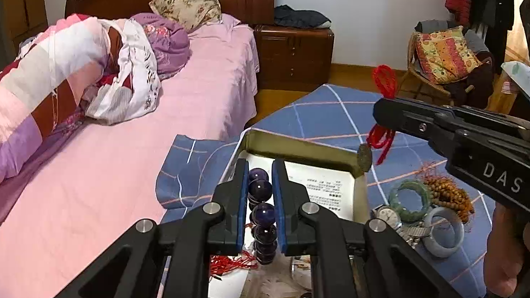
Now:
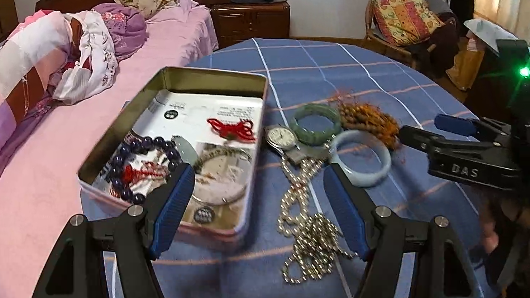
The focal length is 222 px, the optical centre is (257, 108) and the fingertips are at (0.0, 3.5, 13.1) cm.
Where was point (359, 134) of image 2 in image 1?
[444, 211]
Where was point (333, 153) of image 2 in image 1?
[428, 232]
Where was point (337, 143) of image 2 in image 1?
[429, 222]
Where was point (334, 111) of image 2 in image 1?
[422, 185]
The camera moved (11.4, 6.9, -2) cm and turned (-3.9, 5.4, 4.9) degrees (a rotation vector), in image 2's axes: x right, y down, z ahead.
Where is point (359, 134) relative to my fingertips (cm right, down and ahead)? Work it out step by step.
In image 1: (444, 211)
Lens distortion: too large to triangulate
Depth ≈ 23.7 cm
Right of the camera ≈ 11.9 cm
Down from the camera ≈ 3.0 cm
Offset = (right, down, depth) - fingertips = (11.9, 3.0, 23.7) - (0.0, 3.5, 13.1) = (11.9, -0.5, 10.6) cm
Would closing now pinch that exact spot? no
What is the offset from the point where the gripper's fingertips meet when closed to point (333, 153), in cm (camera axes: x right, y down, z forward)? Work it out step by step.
In image 1: (428, 232)
Lens distortion: too large to triangulate
Depth ≈ 21.6 cm
Right of the camera ≈ 7.8 cm
Down from the camera ≈ 4.6 cm
Offset = (right, down, depth) - fingertips = (7.8, 4.6, 21.6) - (0.0, 3.5, 13.1) = (7.8, 1.1, 8.5) cm
Would closing now pinch that exact spot? no
